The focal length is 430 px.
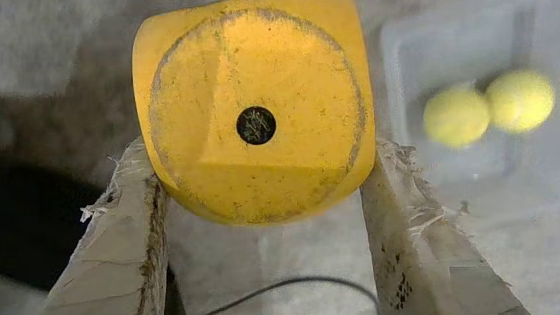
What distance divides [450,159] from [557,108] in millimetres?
121

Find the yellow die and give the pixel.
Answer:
(254, 103)

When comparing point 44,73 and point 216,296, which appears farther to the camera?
point 216,296

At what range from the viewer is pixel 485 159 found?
568 mm

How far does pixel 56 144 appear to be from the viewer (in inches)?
19.17

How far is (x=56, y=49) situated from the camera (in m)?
0.432

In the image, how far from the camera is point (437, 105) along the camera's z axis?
50.9 cm

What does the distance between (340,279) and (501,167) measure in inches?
10.51

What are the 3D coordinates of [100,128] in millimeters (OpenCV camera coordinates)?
(-214, -35, 484)

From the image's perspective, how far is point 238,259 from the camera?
0.608 meters

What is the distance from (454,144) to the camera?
510mm

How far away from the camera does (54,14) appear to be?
41.4cm

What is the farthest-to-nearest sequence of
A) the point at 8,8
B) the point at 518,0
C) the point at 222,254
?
the point at 222,254, the point at 518,0, the point at 8,8

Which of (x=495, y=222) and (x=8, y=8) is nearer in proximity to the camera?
(x=8, y=8)

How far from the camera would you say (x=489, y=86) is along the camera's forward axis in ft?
1.666

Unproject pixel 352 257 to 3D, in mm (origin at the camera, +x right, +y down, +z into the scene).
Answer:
(103, 146, 629)

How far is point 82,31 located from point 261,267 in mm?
396

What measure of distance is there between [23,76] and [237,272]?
0.387 metres

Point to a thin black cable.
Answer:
[311,279]
